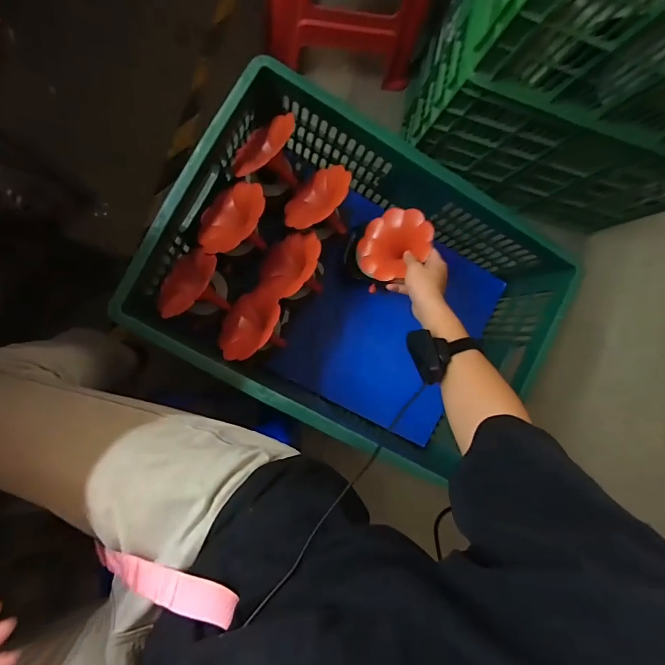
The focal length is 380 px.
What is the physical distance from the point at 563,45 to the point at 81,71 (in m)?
0.89

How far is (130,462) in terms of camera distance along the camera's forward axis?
406 mm

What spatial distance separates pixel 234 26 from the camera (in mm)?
973

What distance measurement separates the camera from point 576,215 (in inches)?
39.84

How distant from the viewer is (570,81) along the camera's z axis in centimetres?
60.9

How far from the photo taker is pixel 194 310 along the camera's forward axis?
644 millimetres

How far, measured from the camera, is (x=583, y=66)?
579 millimetres

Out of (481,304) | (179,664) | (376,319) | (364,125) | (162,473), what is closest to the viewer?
(179,664)

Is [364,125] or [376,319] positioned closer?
[364,125]

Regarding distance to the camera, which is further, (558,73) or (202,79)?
(202,79)

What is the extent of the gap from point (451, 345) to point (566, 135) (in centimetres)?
56.9

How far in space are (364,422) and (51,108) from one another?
0.89 metres

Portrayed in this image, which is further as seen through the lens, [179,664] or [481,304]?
[481,304]

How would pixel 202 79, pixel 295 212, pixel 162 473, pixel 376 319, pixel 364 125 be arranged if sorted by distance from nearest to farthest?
pixel 162 473 → pixel 364 125 → pixel 295 212 → pixel 376 319 → pixel 202 79

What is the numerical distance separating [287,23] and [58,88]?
0.50m

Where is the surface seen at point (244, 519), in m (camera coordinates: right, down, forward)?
(-0.090, 0.191, 0.391)

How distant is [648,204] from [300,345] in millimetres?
867

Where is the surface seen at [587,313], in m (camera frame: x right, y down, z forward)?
(0.839, -0.062, 1.257)

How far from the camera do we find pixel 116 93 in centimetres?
84.9

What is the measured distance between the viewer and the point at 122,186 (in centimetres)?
92.6

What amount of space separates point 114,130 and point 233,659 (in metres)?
1.01

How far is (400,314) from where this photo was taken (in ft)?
2.47

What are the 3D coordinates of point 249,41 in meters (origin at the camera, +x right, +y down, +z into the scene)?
(-0.222, -0.775, 1.018)
